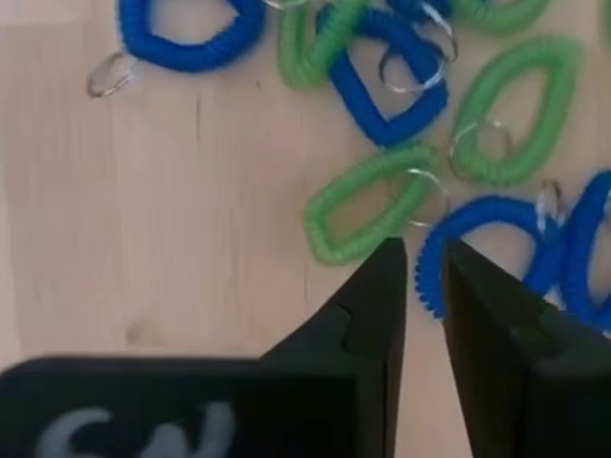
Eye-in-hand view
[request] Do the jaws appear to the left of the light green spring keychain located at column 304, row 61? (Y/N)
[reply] N
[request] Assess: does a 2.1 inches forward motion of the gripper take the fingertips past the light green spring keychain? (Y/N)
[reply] N
